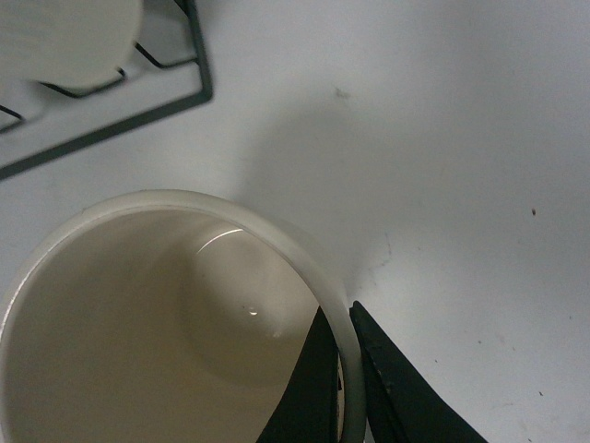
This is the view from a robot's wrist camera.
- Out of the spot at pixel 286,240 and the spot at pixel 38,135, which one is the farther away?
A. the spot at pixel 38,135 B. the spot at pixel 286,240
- A
